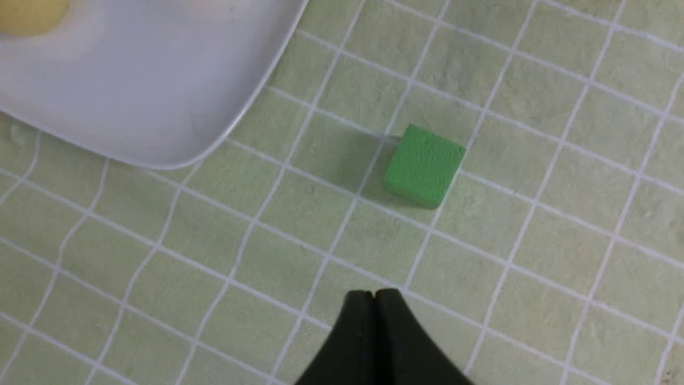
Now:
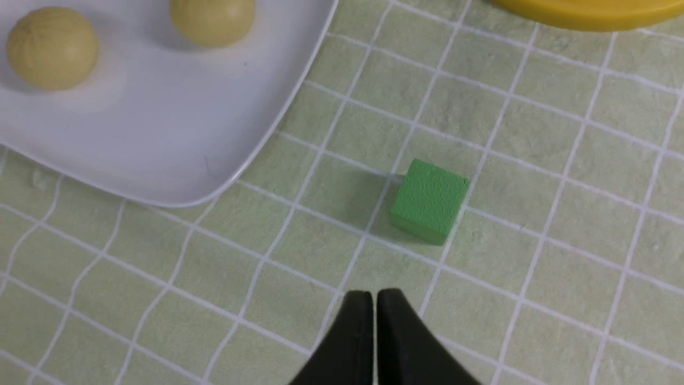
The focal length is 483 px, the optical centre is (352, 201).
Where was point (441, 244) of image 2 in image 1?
[433, 208]
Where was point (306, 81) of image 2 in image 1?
[298, 30]
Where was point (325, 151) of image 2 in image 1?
[316, 108]
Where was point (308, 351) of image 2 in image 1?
[298, 312]
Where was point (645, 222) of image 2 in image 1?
[639, 190]
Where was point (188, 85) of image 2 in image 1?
[169, 32]
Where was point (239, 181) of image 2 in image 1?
[227, 138]
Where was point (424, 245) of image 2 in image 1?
[416, 209]
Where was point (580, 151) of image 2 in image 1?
[580, 114]
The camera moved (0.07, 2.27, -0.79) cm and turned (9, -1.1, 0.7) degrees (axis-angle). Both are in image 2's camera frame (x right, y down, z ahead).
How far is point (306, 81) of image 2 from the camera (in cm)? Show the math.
In image 1: (298, 30)
Lens distortion: small
Corrected for the turn = (298, 30) rotated by (-9, 1.1, -0.7) degrees = (308, 112)
Shift in y = 112 - 81 = 31 px
Pixels from centre = 112 - 201 = -89 px
Depth = (focal length · move down - pixels from centre · move ahead) / shift = (483 · 2.27 - (-89) · (-0.79)) / 31 = (1096.41 - 70.31) / 31 = 1026.1 / 31 = 33.1 cm
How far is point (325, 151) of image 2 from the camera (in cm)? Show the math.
In image 1: (316, 108)
Lens distortion: small
Corrected for the turn = (316, 108) rotated by (-9, 1.1, -0.7) degrees = (325, 185)
Shift in y = 185 - 151 = 34 px
Pixels from centre = 185 - 201 = -16 px
Depth = (focal length · move down - pixels from centre · move ahead) / shift = (483 · 2.27 - (-16) · (-0.79)) / 34 = (1096.41 - 12.64) / 34 = 1083.77 / 34 = 31.9 cm
